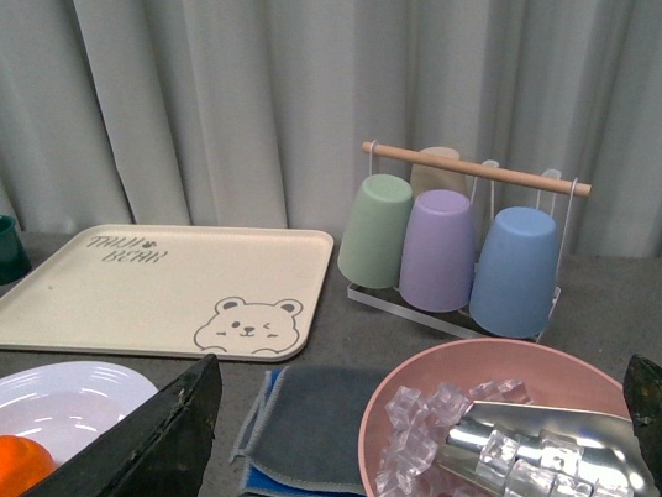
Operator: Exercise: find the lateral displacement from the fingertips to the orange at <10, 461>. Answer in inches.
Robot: left 10.2
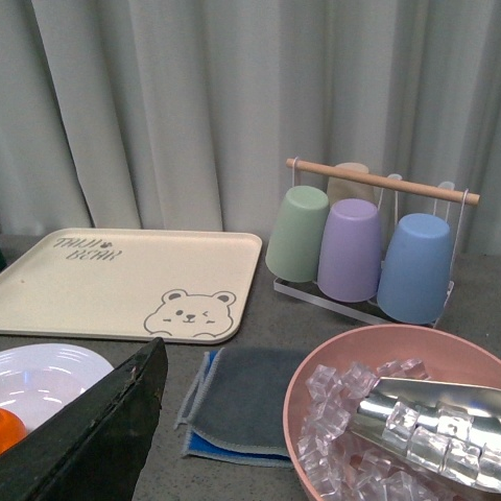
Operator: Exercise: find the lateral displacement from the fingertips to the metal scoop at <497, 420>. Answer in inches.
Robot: right 5.5
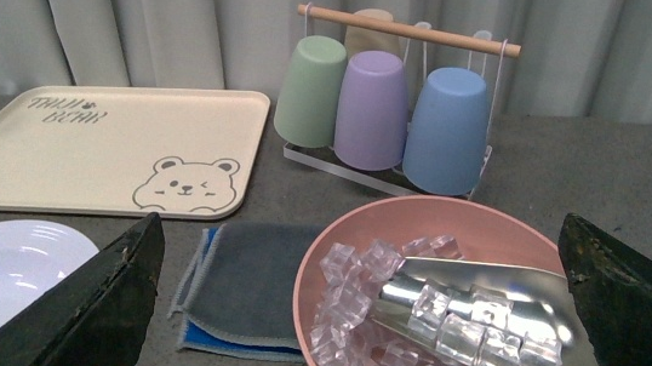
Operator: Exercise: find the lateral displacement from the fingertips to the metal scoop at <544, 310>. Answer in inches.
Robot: right 5.4
